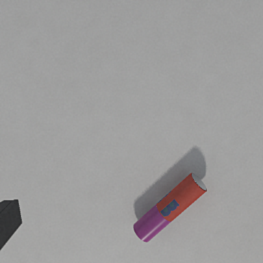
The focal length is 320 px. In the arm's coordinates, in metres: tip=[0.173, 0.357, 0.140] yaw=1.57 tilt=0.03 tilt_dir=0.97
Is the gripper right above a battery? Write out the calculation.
Battery: pixel (169, 208)
Going straight down, the gripper lands at: (154, 142)
Gap right in the picture ≈ 0.008 m
Gap up in the picture ≈ -0.036 m
Picture right, in the arm's axes = (cos(yaw), sin(yaw)) = (cos(1.57), sin(1.57)) = (0.001, 1.000)
Picture up, in the arm's axes = (-sin(yaw), cos(yaw)) = (-1.000, 0.001)
Move = gap right × picture right + gap up × picture up = 0.008 × (0.001, 1.000) + (-0.036) × (-1.000, 0.001) = (0.036, 0.008) m
New position = tip + move = (0.173, 0.357) + (0.036, 0.008) = (0.209, 0.365) m
Distance to move = √(0.036² + 0.008²) = 0.037 m
Lined up (within 0.02 m)? 0.037 ≥ 0.02, so no
